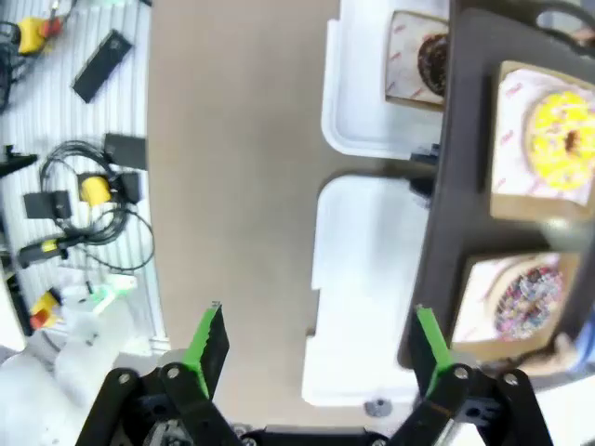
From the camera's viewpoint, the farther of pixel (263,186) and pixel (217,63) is pixel (263,186).
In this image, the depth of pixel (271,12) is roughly 0.39 m.
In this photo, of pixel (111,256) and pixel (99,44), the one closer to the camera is pixel (99,44).
